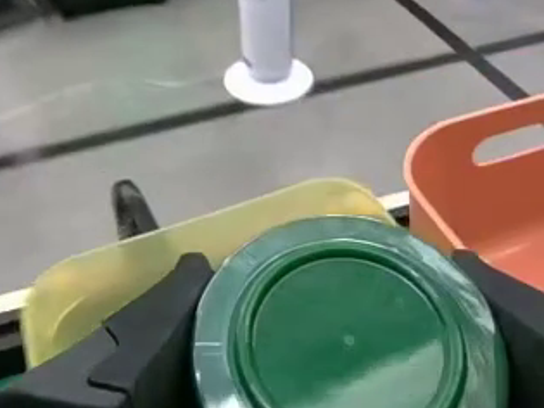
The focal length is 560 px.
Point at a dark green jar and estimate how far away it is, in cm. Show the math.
Pixel: (349, 351)
Opposite edges: (194, 353), (503, 353)
Apparent size = 503 - 194 = 309 px
Actual size ~ 4.2 cm
Depth = focal length * actual size / apparent size = 560 * 4.2 / 309 = 7.6 cm
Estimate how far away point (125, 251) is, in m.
0.210
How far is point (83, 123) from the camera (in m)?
1.799
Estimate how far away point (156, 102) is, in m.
1.863
